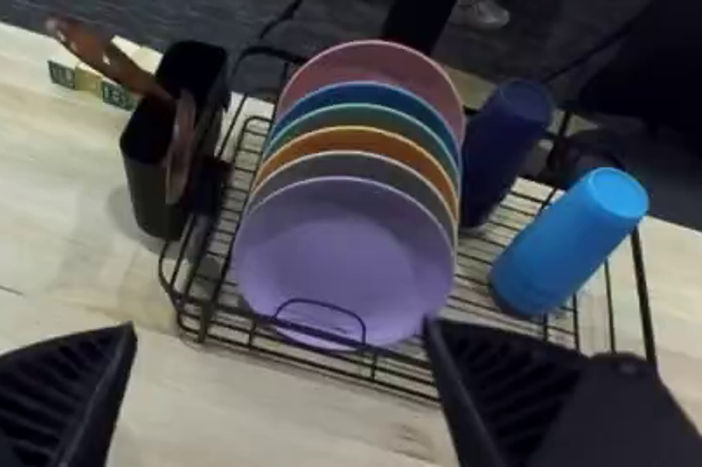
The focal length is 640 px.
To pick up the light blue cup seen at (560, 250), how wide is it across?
6.6 cm
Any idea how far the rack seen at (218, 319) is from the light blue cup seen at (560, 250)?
30.0 cm
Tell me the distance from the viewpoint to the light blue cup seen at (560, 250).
54.4 cm
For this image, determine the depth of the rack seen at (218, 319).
56.3 cm
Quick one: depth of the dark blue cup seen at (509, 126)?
55.3 cm
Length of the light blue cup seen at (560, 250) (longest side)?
15.9 cm
